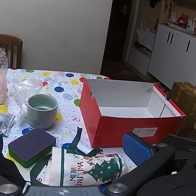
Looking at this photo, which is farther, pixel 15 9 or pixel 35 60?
pixel 35 60

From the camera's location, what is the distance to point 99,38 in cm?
159.7

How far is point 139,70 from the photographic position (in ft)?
10.463

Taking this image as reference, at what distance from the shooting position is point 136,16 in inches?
122.32

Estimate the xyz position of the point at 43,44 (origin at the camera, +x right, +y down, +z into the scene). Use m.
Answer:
(-0.438, -0.444, 1.443)

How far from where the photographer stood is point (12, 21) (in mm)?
1252

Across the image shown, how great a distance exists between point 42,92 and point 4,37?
866 mm

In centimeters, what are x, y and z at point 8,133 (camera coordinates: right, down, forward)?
(-24.2, 10.0, 46.2)

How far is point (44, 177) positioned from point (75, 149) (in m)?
0.125

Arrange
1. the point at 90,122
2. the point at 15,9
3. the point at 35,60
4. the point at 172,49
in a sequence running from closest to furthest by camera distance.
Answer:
the point at 90,122, the point at 15,9, the point at 35,60, the point at 172,49

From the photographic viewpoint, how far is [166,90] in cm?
269.8

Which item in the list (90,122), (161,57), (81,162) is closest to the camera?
(81,162)

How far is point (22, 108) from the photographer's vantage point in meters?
0.511

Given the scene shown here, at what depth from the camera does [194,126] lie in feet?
6.731

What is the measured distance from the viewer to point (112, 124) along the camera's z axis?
1.523 ft

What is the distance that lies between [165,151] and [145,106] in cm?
66.8

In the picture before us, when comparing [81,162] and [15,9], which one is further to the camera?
[15,9]

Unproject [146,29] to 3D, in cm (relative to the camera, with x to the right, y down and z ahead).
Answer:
(91.4, -120.8, 315.7)

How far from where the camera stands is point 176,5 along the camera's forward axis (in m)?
2.522

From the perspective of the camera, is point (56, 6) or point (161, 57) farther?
point (161, 57)

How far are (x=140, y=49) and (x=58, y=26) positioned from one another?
2101 millimetres

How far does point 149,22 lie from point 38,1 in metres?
2.413

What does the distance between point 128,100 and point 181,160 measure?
24.19 inches
